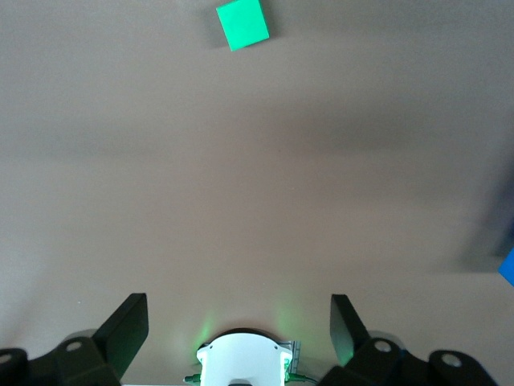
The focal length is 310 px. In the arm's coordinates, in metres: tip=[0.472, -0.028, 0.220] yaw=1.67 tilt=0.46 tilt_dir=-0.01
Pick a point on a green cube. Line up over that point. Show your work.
Green cube: pixel (242, 25)
Spot straight below the gripper: (259, 147)
Offset right in the picture ≈ -0.011 m
Offset up in the picture ≈ 0.126 m
Picture right, in the arm's axes = (cos(yaw), sin(yaw)) = (cos(1.67), sin(1.67)) = (-0.099, 0.995)
Picture up, in the arm's axes = (-sin(yaw), cos(yaw)) = (-0.995, -0.099)
Move = offset right × picture right + offset up × picture up = -0.011 × (-0.099, 0.995) + 0.126 × (-0.995, -0.099) = (-0.124, -0.023) m
Target = tip + move = (0.472, -0.028) + (-0.124, -0.023) = (0.348, -0.051) m
Distance to move = √((-0.124)² + (-0.023)²) = 0.126 m
Lined up before moving (within 0.02 m)? 0.126 ≥ 0.02, so no
